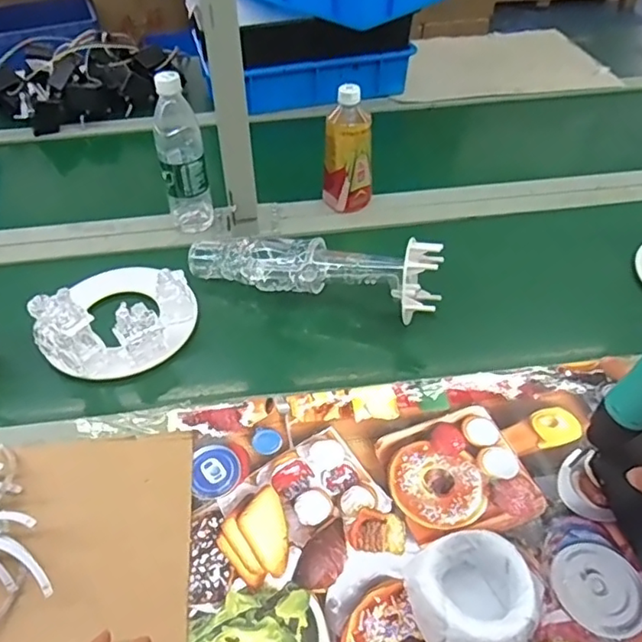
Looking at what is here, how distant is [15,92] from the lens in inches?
44.10

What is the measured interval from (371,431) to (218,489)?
0.169 m

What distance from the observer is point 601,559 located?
53.4 centimetres

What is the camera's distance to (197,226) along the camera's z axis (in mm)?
871

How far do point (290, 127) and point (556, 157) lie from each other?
31.50 inches

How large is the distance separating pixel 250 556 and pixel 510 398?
33.7 centimetres

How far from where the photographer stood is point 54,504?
0.557m

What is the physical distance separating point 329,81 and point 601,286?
0.607 meters

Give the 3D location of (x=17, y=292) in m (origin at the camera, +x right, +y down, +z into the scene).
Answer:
(-0.390, -0.037, 0.741)

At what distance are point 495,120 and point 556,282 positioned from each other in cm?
75.9

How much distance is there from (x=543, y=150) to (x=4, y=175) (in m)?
1.320

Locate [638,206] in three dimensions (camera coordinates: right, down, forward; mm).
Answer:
(450, -162, 850)

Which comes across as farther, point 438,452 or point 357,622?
point 438,452

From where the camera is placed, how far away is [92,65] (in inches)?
45.24

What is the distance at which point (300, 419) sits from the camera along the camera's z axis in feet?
2.088

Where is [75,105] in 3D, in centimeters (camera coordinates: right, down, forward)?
(-46.9, -41.2, 110.1)

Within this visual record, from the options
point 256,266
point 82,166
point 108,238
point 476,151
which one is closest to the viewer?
point 256,266

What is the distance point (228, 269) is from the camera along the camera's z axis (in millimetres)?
779

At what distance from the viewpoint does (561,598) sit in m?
0.514

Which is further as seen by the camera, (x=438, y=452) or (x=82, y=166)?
(x=82, y=166)

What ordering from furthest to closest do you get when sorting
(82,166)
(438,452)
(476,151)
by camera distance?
(476,151), (82,166), (438,452)

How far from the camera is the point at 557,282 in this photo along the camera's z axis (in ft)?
3.239
